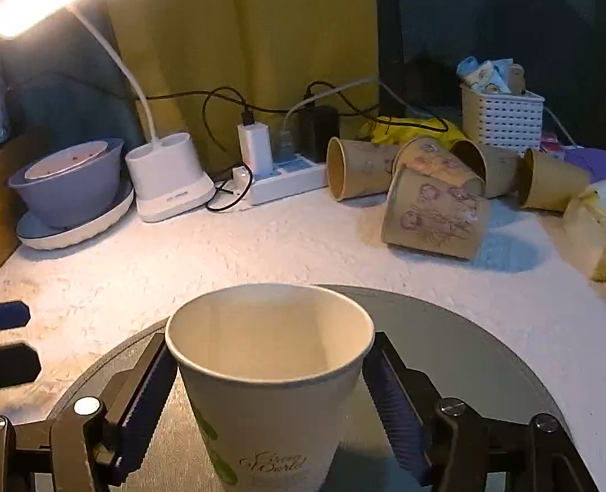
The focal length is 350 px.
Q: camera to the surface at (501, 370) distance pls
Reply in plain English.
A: From where the picture was taken, the surface at (501, 370) is about 179 millimeters away.
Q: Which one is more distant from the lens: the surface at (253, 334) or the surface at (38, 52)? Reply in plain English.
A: Ranking the surface at (253, 334) and the surface at (38, 52) by depth, the farther comes out as the surface at (38, 52).
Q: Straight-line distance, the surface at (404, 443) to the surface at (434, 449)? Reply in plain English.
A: The Euclidean distance from the surface at (404, 443) to the surface at (434, 449) measures 12 millimeters.
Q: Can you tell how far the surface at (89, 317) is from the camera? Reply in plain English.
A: From the viewpoint of this photo, the surface at (89, 317) is 249 millimeters away.
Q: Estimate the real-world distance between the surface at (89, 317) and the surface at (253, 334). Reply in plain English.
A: The distance separating the surface at (89, 317) and the surface at (253, 334) is roughly 198 millimeters.
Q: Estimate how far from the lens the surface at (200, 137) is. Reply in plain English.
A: The surface at (200, 137) appears at a camera distance of 430 millimeters.
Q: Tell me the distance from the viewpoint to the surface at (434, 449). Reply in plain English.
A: The surface at (434, 449) is at a depth of 66 millimeters.
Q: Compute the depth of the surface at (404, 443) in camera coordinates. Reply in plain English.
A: Seen from the camera, the surface at (404, 443) lies at a depth of 77 millimeters.
